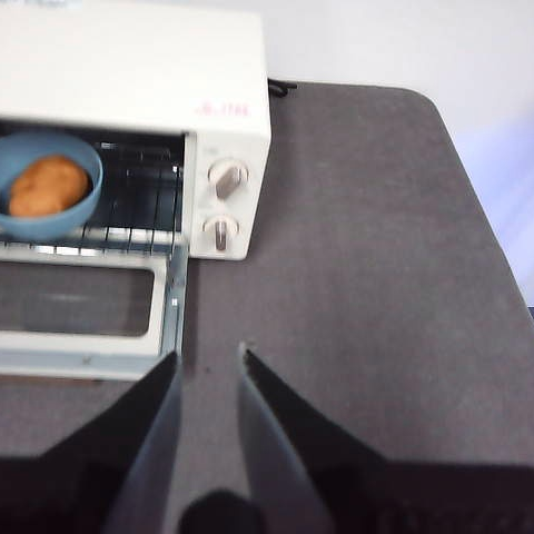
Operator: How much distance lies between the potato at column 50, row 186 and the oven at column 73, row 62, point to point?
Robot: About 4.4 inches, straight-line.
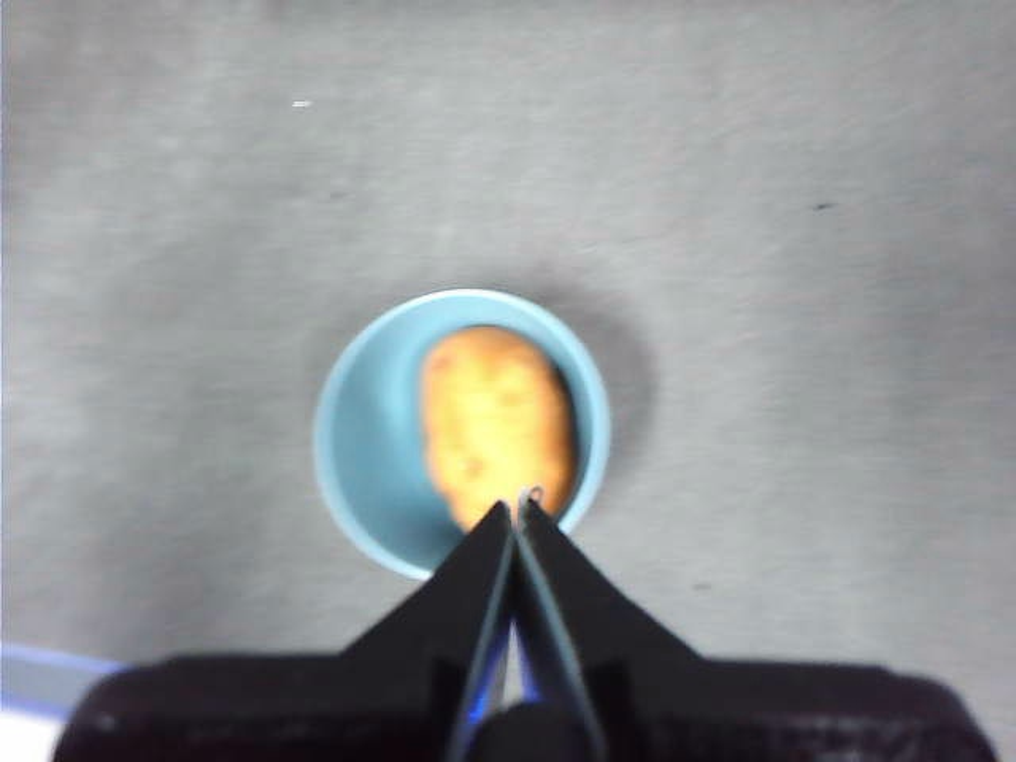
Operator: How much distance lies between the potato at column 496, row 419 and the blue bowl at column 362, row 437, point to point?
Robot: About 2.8 inches, straight-line.
